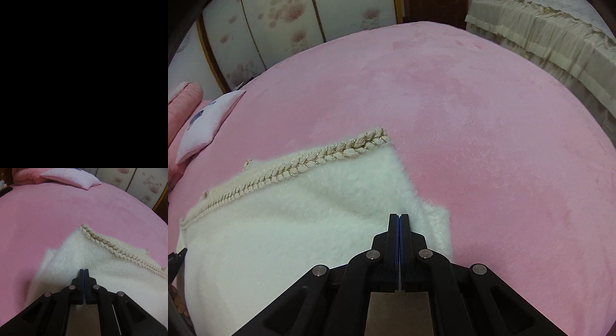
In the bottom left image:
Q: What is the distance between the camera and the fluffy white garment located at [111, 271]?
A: Looks like 0.134 meters.
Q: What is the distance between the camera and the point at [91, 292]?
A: Looks like 0.078 meters.
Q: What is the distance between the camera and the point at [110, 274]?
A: Looks like 0.133 meters.
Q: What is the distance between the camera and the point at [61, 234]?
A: Looks like 0.168 meters.
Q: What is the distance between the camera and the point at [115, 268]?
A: Looks like 0.135 meters.
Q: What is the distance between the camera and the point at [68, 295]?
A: Looks like 0.070 meters.
